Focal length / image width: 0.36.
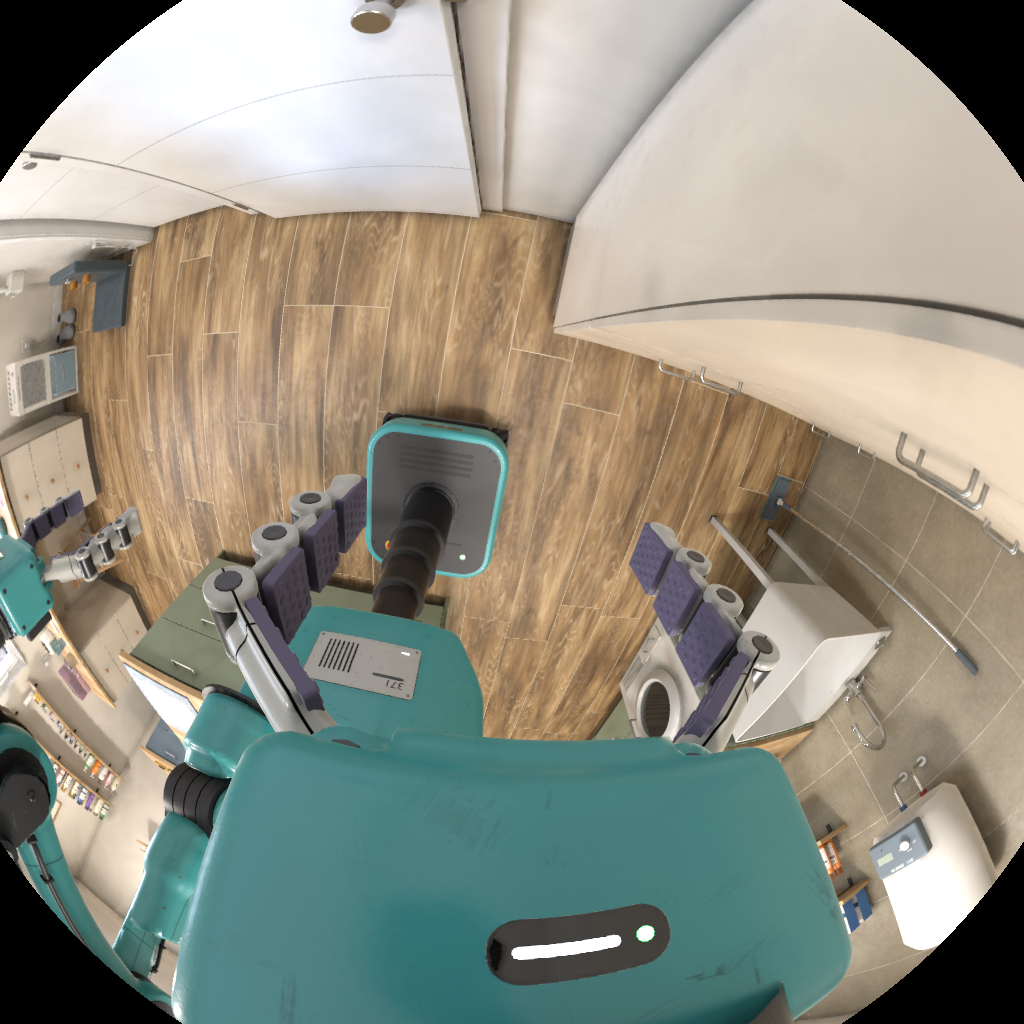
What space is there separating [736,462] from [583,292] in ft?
3.75

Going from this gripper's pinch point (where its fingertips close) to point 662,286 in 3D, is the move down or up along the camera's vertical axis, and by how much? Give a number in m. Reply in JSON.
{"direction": "up", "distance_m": 0.257}

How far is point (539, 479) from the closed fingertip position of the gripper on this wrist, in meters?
1.31

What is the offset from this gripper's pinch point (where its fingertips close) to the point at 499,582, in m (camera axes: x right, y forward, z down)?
(-0.055, 1.520, 0.320)

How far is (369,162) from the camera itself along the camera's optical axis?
0.56 m

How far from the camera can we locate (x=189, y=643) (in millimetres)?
989

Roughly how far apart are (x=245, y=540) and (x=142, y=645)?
2.573 ft

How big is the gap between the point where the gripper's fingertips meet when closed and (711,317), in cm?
25.6

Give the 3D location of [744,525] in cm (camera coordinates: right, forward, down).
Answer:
(116.6, 158.6, 6.8)

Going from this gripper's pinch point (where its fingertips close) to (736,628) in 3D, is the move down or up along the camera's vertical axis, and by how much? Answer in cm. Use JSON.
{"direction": "down", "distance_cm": 3.1}

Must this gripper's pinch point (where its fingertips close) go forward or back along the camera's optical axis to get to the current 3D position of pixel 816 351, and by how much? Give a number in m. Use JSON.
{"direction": "forward", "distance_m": 0.037}

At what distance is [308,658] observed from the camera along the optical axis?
482 millimetres

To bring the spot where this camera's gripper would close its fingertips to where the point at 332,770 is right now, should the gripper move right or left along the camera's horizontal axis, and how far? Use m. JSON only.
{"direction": "left", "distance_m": 0.018}

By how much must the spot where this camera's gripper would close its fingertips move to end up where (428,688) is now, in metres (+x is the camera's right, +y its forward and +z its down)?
(-0.124, 0.351, 0.262)

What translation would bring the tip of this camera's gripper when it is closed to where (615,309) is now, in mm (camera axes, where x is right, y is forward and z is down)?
(162, 343, -318)

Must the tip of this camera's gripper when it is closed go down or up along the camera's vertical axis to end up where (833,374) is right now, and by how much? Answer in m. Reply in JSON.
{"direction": "up", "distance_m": 0.127}

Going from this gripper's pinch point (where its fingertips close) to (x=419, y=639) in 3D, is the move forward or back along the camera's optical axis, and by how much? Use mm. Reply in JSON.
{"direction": "forward", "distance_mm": 432}

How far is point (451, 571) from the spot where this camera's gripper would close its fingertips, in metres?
1.23

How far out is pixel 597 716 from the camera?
2.25 m

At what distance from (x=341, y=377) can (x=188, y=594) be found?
122.1 cm
